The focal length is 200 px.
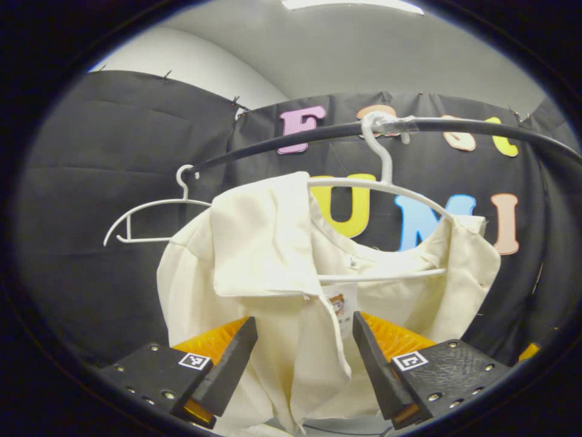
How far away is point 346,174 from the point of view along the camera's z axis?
0.853 m

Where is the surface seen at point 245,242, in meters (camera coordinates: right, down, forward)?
(-0.030, 0.018, 0.126)

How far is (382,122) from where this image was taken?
172mm

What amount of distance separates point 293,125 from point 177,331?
1170 mm

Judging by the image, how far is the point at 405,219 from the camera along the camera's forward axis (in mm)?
692

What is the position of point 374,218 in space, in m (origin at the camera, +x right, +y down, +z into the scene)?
(0.352, -0.003, 0.760)

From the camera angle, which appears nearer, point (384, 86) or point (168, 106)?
point (168, 106)

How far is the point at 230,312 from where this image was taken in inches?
5.84

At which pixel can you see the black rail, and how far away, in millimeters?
(293, 136), 255 millimeters

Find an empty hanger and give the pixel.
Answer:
(150,212)

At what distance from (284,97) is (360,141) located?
7.286 feet

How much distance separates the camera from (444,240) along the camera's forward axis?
19.9 cm

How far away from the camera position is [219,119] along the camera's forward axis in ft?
3.662

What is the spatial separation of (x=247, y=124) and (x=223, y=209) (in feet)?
4.237

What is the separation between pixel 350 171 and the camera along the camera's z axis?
848 millimetres

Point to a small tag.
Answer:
[342, 306]

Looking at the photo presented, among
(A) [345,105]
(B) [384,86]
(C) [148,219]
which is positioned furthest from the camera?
(B) [384,86]

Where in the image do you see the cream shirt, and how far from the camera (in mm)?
(280, 285), 98 mm

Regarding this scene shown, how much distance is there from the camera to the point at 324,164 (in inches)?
35.75

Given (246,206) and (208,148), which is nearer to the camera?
(246,206)

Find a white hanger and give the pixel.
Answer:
(383, 188)

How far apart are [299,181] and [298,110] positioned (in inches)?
44.97
